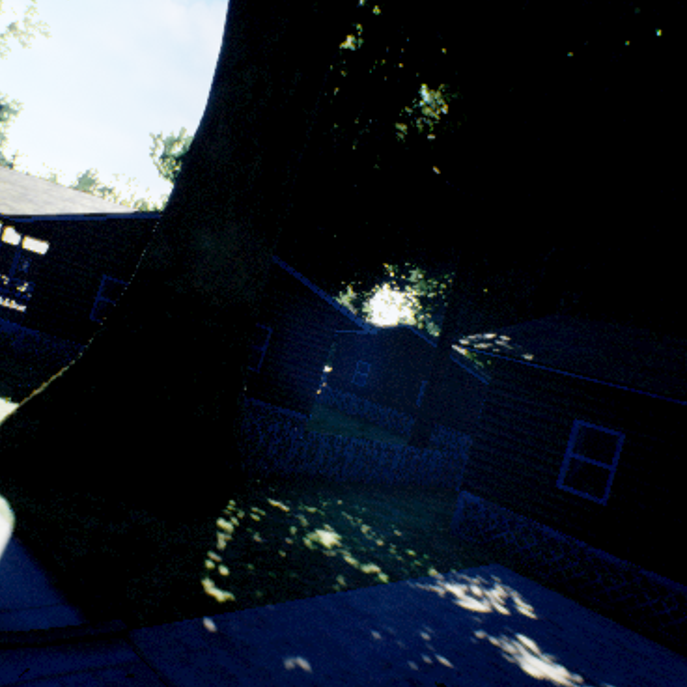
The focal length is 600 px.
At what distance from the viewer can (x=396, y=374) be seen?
1549 inches

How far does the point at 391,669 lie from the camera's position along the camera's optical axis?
23.9 ft

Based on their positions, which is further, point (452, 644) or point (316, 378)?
point (316, 378)

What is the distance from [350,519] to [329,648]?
6111mm

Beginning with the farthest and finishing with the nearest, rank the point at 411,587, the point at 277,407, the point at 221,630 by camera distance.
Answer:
the point at 277,407, the point at 411,587, the point at 221,630

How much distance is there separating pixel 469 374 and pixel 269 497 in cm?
2549

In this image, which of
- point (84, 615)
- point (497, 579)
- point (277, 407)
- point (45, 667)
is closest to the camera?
point (45, 667)

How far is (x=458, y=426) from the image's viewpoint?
3645 centimetres

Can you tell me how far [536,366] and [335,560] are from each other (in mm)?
6377

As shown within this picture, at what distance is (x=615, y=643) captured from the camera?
37.2 feet

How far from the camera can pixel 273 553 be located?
9604 mm

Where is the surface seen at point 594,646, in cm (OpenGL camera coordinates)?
(400, -491, -1073)

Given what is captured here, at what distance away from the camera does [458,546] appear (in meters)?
14.4

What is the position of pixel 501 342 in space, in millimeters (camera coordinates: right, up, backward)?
(3743, 72, -15180)

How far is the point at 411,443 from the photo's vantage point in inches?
848

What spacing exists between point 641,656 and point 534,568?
3285 mm

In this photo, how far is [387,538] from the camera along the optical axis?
42.3ft

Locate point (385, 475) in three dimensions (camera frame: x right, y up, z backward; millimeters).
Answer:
(1136, -3879, -18473)

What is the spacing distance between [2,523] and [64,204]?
17516 mm

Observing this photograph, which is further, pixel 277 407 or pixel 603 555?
pixel 277 407

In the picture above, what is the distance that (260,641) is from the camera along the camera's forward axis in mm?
6781

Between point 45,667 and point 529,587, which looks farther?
point 529,587

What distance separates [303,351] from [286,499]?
8.01 meters
